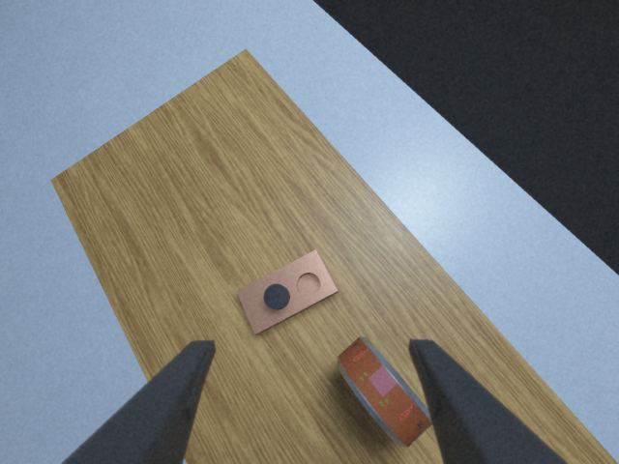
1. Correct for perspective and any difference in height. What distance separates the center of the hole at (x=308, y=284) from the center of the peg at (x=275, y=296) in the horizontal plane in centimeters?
roughly 3 centimetres
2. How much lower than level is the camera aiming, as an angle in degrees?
roughly 72 degrees
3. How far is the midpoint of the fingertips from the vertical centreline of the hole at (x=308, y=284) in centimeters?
roughly 5 centimetres
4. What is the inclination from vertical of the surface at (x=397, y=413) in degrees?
roughly 74 degrees
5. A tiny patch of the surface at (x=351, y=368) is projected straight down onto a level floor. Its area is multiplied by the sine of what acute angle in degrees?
roughly 44 degrees
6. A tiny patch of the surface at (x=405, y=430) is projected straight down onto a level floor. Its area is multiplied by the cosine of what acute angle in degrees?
roughly 36 degrees
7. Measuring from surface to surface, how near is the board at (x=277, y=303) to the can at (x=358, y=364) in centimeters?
roughly 5 centimetres
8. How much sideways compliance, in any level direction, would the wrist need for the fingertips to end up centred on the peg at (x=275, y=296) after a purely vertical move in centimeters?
roughly 7 centimetres
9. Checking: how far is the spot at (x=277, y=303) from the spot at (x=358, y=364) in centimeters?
roughly 11 centimetres
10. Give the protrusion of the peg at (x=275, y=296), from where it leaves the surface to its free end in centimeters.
roughly 1 centimetre
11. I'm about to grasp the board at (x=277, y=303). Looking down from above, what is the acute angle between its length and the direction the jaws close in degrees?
roughly 26 degrees
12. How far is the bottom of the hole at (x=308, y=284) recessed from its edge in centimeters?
roughly 1 centimetre
